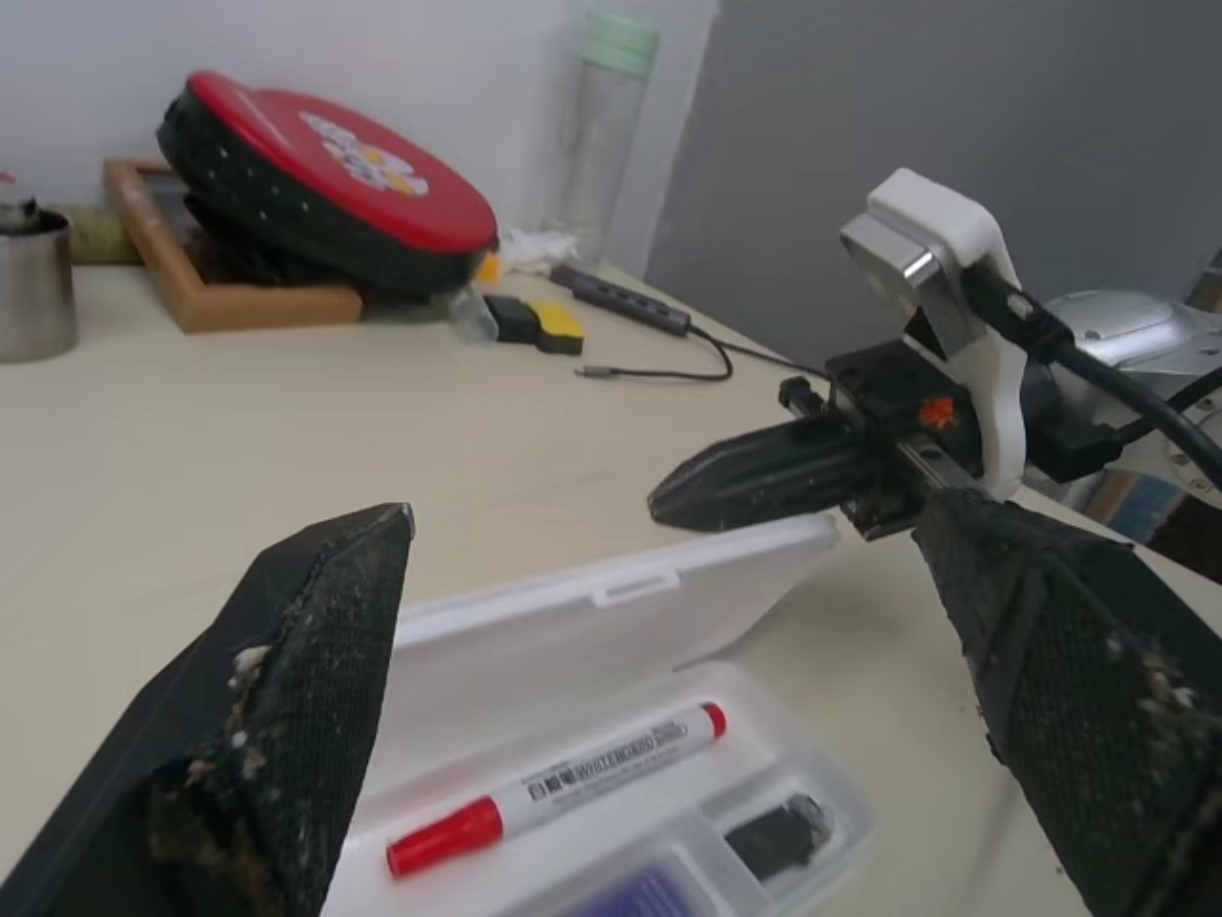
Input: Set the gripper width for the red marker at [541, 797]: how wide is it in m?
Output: 0.015 m
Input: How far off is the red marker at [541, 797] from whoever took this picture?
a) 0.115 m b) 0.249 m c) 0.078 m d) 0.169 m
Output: b) 0.249 m
